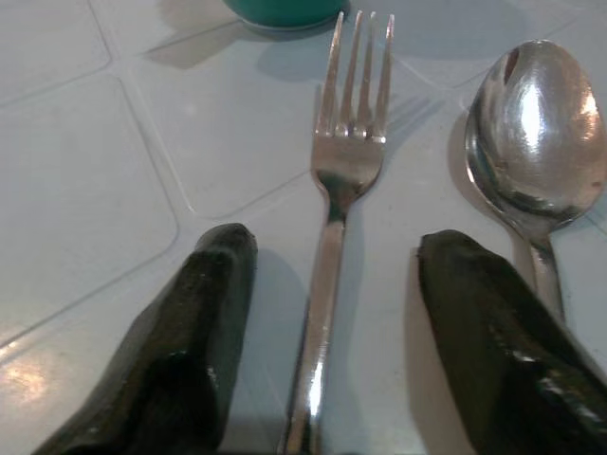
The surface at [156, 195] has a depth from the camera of 12.4 cm.
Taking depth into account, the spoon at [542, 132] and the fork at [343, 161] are 5.9 cm apart.
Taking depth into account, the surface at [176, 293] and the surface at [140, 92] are 11.8 cm apart.
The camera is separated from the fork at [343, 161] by 12.4 cm.
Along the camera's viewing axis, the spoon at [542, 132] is 11.4 cm out.
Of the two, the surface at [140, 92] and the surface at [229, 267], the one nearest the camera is the surface at [229, 267].
